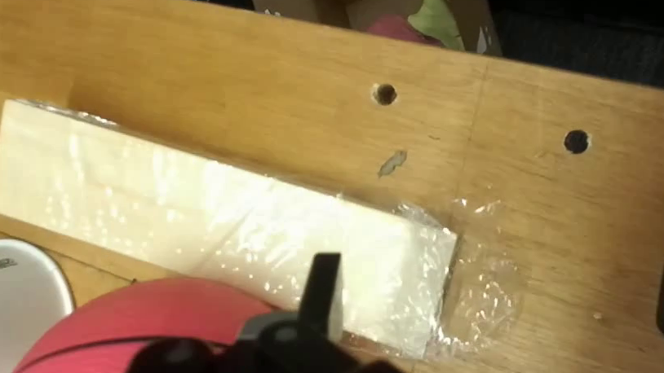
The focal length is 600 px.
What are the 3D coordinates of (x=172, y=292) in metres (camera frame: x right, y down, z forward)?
(-0.056, 0.038, 0.217)

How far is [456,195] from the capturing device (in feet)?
0.789

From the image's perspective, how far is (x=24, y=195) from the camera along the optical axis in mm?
289

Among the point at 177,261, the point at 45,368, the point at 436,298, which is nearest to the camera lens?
the point at 45,368

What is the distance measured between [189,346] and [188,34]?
212 millimetres

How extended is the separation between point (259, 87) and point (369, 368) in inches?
7.83

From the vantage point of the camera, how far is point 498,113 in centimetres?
23.2

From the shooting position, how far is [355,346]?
0.262 m

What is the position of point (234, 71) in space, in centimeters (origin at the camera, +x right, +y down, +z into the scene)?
(-4.4, -5.3, 28.2)

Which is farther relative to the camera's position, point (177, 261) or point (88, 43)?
point (88, 43)

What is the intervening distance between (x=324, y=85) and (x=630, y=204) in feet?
0.442

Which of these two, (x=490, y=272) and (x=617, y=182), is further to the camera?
(x=490, y=272)

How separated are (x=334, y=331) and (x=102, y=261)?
0.221m

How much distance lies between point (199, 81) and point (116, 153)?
0.165ft

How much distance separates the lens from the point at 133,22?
0.305 metres

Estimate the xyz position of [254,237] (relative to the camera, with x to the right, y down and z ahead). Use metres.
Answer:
(-0.032, 0.021, 0.254)

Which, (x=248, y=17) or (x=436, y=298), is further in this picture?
(x=248, y=17)

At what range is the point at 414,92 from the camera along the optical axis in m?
0.246

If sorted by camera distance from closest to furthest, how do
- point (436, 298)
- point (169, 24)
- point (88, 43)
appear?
point (436, 298), point (169, 24), point (88, 43)

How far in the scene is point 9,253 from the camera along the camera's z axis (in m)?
0.331

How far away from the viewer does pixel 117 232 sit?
10.86 inches

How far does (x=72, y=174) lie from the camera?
0.281 metres

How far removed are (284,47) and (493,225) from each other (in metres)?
0.121
